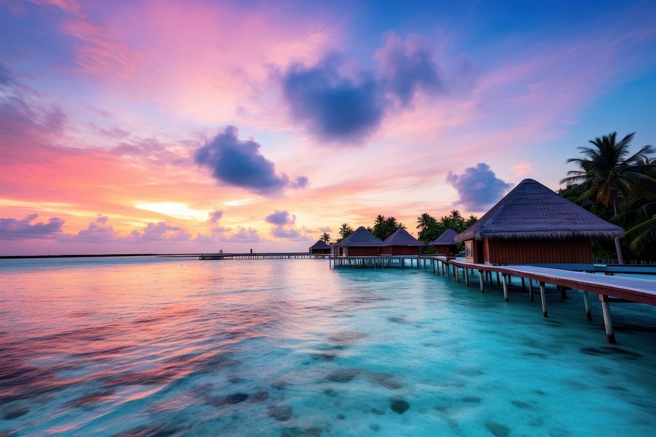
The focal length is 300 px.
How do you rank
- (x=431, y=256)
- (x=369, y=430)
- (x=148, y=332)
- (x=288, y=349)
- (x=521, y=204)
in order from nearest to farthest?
(x=369, y=430) → (x=288, y=349) → (x=148, y=332) → (x=521, y=204) → (x=431, y=256)

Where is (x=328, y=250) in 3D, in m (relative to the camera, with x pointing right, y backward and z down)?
(0.07, -67.31, 7.14)

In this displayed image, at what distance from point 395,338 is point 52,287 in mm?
26968

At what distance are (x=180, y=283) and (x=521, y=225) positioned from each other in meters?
23.5

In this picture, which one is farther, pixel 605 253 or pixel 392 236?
pixel 392 236

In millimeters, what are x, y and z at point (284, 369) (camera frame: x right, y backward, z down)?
(-868, -6027, 3016)

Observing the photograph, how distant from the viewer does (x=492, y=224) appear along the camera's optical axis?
1410cm

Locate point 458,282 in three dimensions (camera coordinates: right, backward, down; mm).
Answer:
(8886, -20562, 4321)

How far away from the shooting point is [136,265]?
206 feet

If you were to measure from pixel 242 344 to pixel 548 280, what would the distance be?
28.1ft

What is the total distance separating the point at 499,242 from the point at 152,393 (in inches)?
569

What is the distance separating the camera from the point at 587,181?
23328mm

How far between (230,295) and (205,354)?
969 centimetres

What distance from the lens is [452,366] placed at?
6109mm

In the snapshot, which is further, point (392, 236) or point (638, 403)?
point (392, 236)

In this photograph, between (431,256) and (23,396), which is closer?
(23,396)

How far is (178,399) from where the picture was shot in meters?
4.79

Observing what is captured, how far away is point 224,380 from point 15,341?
25.6ft

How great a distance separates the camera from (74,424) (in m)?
4.19

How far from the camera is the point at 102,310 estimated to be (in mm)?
13016

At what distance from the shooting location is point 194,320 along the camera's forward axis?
10656mm

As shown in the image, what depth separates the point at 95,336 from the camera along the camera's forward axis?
891cm

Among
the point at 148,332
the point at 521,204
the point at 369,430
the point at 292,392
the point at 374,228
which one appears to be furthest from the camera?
the point at 374,228
